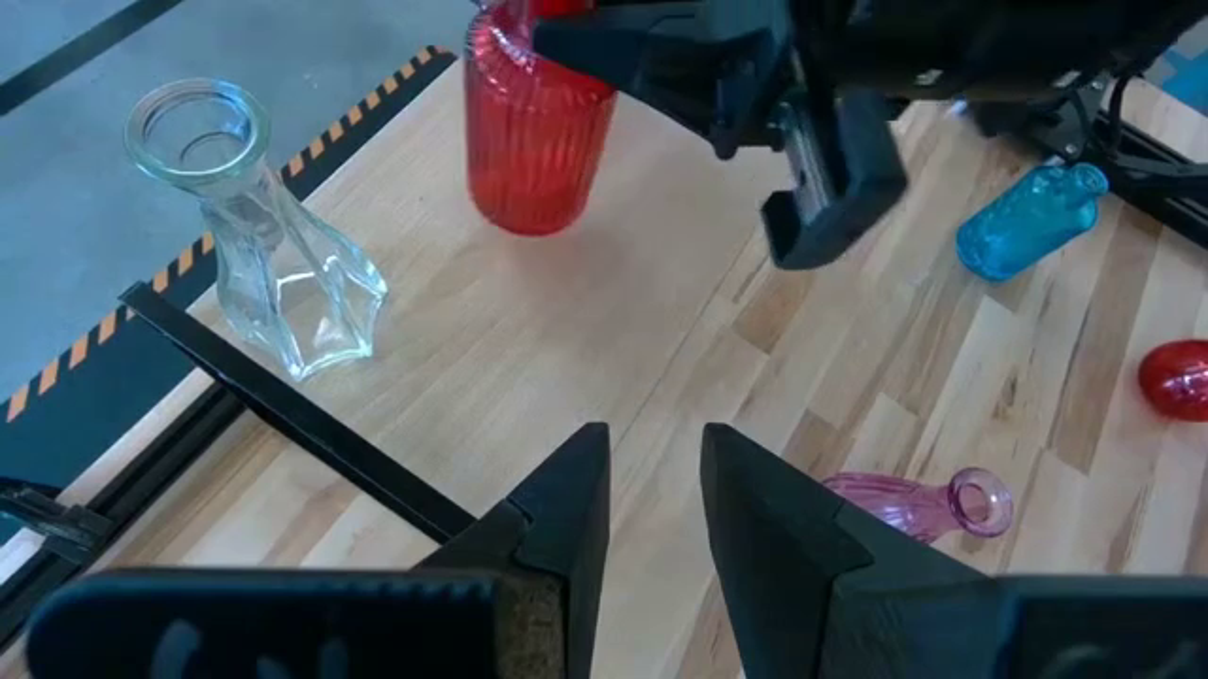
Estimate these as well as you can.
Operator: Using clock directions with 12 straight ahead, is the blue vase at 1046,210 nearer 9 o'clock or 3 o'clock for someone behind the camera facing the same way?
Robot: 3 o'clock.
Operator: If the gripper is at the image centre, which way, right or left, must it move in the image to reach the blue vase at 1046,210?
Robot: Right.
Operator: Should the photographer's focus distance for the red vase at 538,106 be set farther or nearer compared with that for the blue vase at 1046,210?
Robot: Nearer.
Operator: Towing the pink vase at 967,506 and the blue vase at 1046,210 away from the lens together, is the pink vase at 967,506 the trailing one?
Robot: Yes.
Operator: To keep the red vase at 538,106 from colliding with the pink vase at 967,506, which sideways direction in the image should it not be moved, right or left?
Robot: Right.
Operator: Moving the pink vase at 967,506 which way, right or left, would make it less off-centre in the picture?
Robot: Left.
